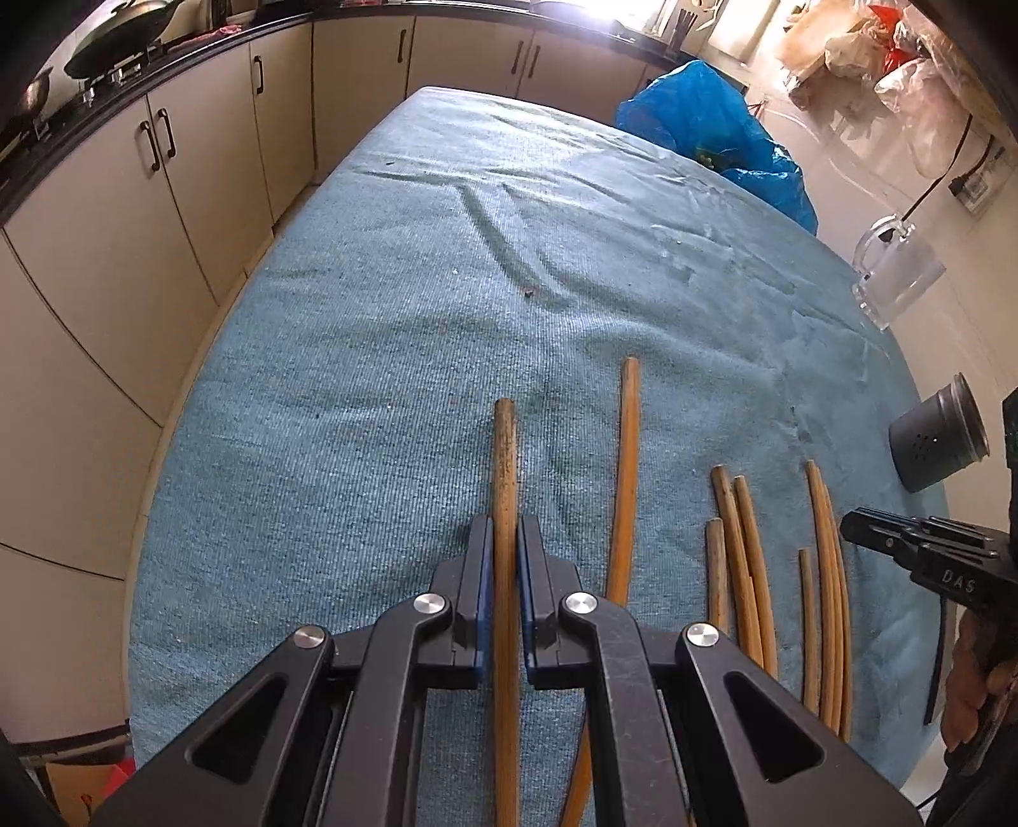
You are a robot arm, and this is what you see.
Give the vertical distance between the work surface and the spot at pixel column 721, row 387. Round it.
0 centimetres
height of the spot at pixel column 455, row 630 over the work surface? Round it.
5 centimetres
